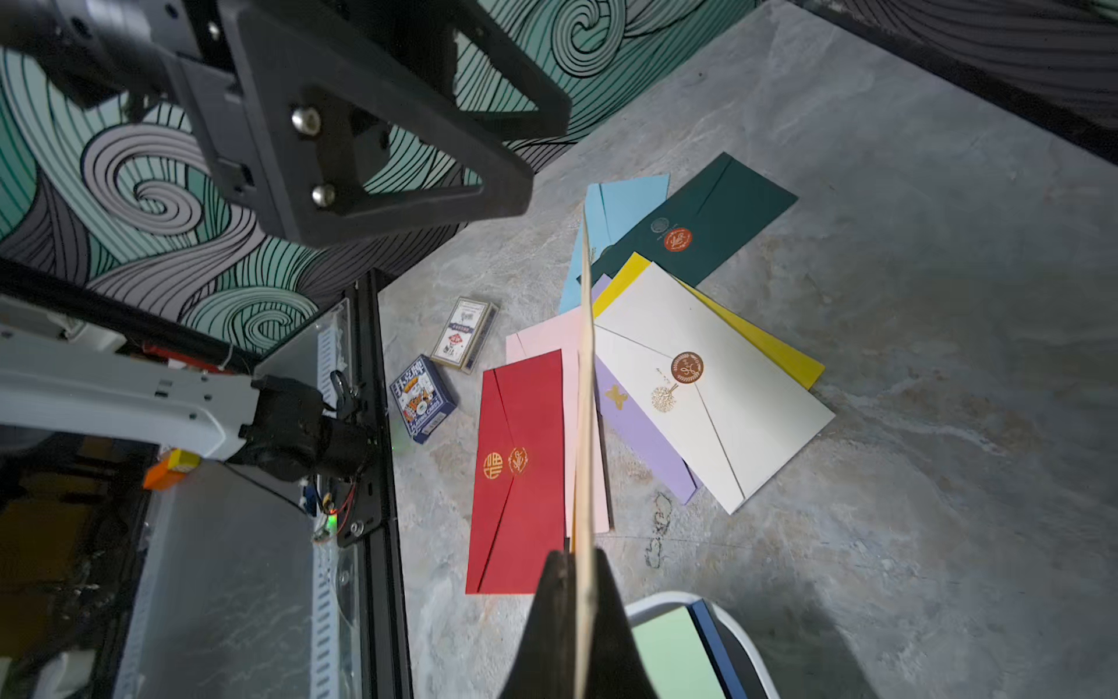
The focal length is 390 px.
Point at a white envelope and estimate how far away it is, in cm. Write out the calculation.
Location: (743, 418)
Opposite edges: (609, 286), (782, 465)
Apparent size = √((782 - 609)² + (465 - 286)²) = 249 px
True size ≈ 23.2 cm
Distance = focal length · true size / apparent size = 390 · 23.2 / 249 = 36.3 cm
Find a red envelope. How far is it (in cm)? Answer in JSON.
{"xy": [518, 530], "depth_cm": 37.8}
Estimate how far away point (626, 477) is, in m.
0.35
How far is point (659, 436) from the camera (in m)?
0.36
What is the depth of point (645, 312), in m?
0.41
